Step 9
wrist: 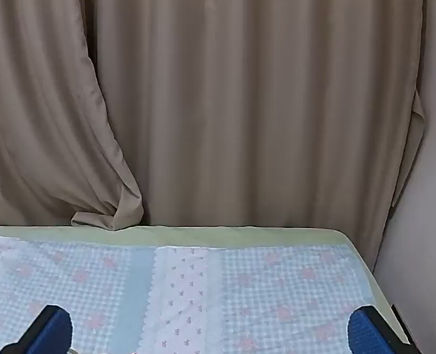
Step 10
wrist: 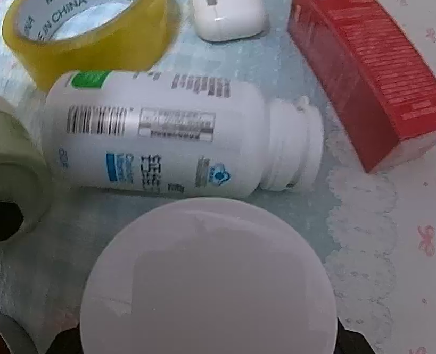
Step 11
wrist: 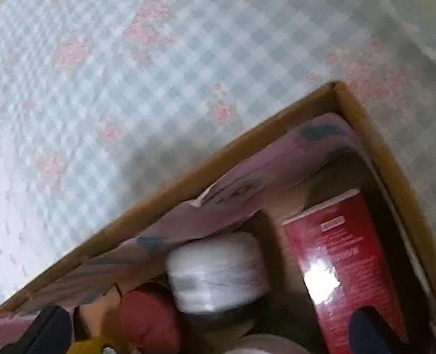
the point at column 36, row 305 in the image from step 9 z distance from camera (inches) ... 24.7
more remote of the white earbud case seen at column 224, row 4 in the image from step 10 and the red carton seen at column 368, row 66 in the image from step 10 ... white earbud case
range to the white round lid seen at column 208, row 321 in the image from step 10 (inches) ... 2.9
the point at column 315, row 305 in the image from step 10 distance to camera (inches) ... 3.0
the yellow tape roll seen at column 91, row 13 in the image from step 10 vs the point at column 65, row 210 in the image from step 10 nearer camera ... point at column 65, row 210 in the image from step 10
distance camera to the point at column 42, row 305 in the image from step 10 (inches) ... 5.1
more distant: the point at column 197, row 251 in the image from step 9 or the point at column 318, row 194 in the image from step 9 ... point at column 318, row 194 in the image from step 9
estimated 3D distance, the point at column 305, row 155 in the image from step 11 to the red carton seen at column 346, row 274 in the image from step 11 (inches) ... 2.2
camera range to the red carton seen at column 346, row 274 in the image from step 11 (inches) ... 5.2
